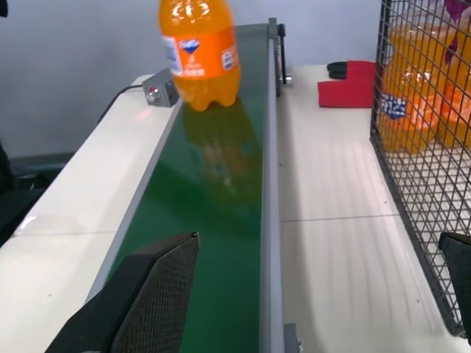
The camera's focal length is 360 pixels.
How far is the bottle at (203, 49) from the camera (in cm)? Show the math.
Real size ≈ 6.3 cm
Opposite edges: (169, 55), (236, 44)
Size in the image = √((236 − 169)² + (55 − 44)²) = 68 px
Distance = focal length × real size / size in the image = 360 × 6.3 / 68 = 33.4 cm
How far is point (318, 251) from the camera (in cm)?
29.4
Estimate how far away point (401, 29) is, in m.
0.321
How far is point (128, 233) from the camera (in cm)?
21.5
